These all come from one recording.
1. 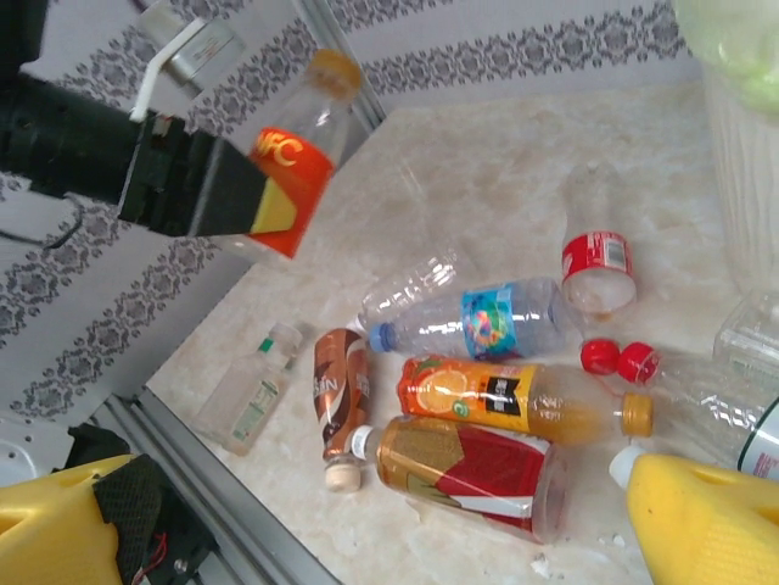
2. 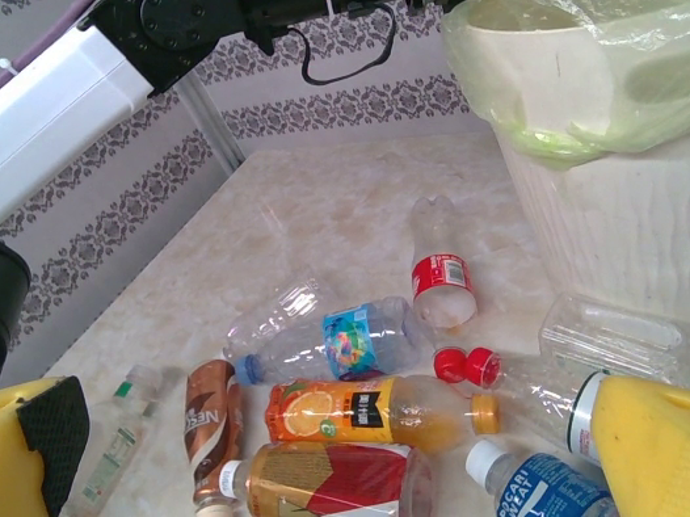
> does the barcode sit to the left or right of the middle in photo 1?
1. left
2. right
2
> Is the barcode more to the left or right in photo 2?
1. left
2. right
2
